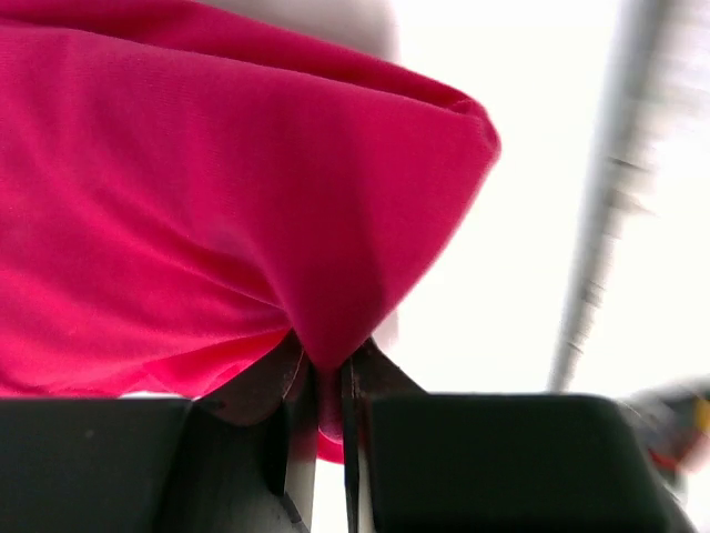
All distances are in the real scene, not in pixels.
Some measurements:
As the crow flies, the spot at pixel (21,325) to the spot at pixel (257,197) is eleven centimetres.
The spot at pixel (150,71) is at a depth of eleven centimetres.
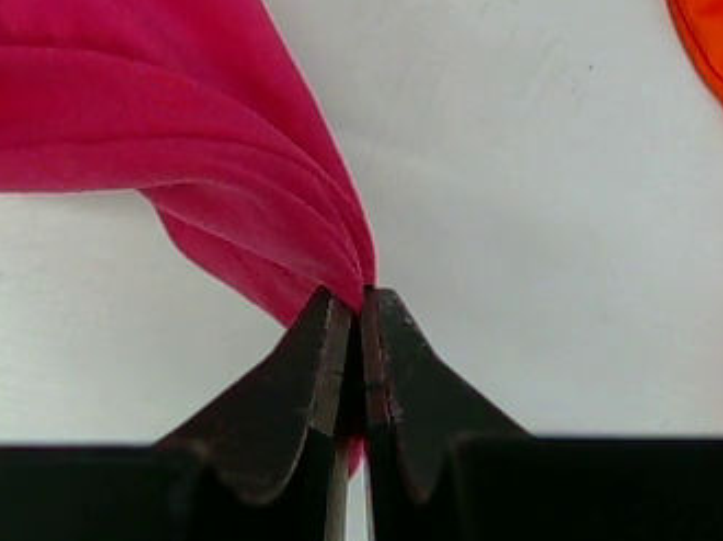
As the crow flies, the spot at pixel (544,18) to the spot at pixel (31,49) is nineteen centimetres.
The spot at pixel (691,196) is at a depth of thirty-six centimetres.
